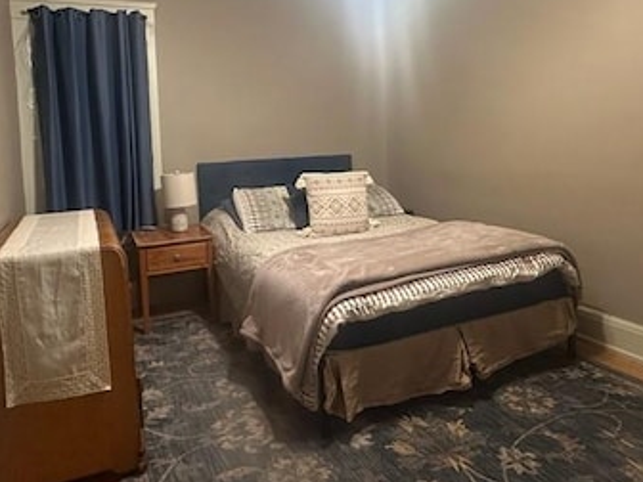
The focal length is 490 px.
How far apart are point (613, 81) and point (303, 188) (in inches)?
73.3

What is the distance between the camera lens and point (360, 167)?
4300 millimetres

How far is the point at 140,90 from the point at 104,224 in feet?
4.69

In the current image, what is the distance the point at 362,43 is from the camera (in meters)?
4.11

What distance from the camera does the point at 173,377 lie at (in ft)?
8.69

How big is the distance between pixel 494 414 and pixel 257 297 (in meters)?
1.18

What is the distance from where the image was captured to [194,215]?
3646mm

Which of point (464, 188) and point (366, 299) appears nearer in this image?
point (366, 299)

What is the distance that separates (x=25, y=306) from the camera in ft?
5.23

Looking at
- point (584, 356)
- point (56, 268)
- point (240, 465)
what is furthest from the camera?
point (584, 356)

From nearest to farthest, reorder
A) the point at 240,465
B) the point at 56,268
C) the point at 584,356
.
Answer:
the point at 56,268, the point at 240,465, the point at 584,356

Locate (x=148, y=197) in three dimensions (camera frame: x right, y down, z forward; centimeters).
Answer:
(-125, -32, 337)

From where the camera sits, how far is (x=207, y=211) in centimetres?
363

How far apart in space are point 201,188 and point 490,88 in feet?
7.09

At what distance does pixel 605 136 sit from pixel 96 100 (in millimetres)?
3080

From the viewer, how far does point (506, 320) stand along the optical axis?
2.57m

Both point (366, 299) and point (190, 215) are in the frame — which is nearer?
point (366, 299)

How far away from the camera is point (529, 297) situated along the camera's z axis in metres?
2.61

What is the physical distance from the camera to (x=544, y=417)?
7.64ft

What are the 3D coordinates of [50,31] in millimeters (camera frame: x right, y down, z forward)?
(-1770, -1365, 2865)

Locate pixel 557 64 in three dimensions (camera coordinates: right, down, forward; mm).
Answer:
(1353, -1049, 2891)

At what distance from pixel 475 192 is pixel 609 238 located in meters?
0.94
